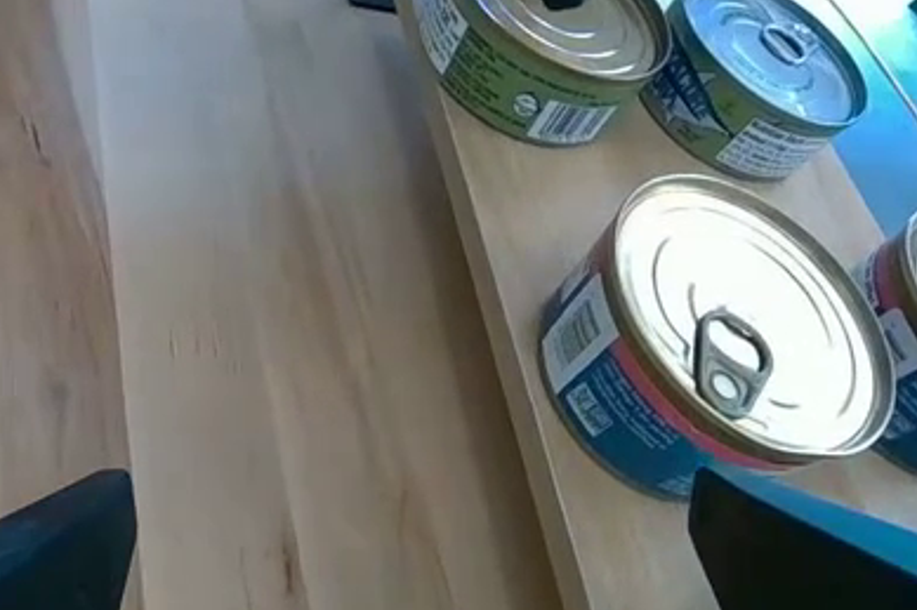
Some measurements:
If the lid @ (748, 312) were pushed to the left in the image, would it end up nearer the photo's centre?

yes

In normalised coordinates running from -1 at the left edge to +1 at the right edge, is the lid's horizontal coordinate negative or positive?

positive

